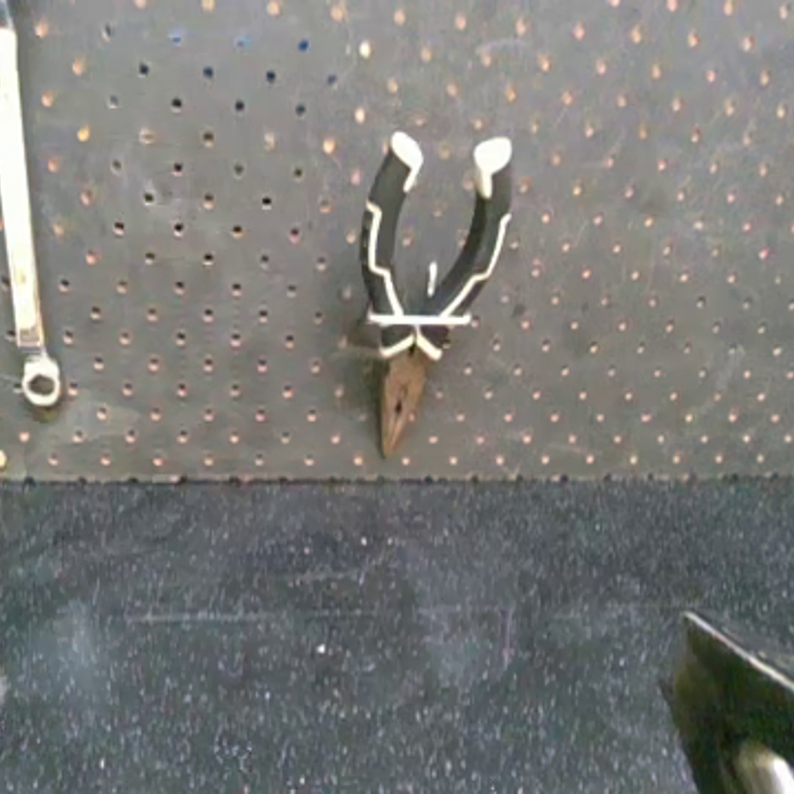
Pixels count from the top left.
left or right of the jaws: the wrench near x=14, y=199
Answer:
Looks like left.
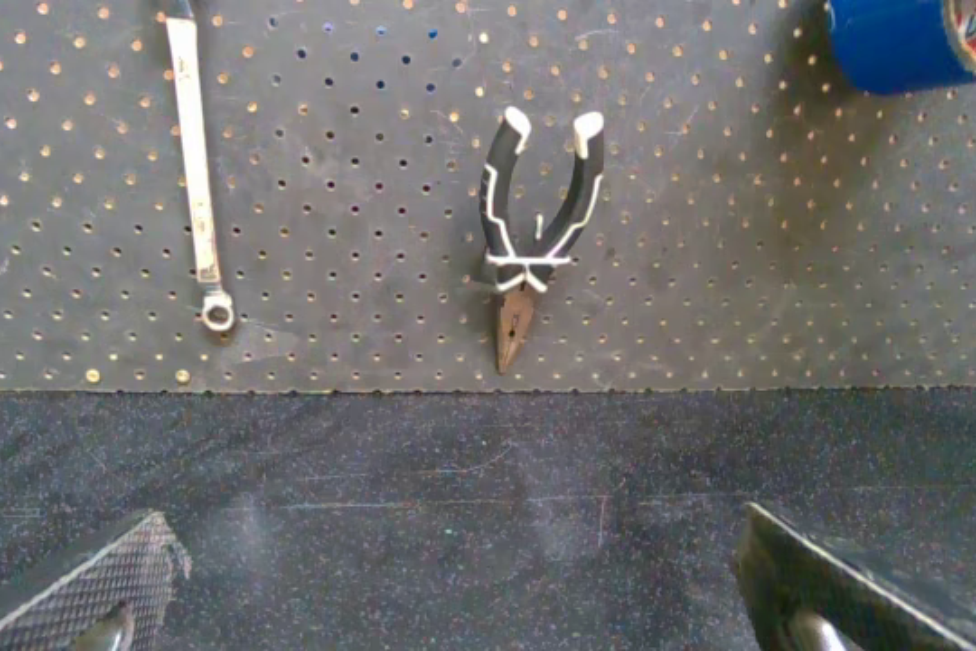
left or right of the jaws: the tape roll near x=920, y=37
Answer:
Looks like right.
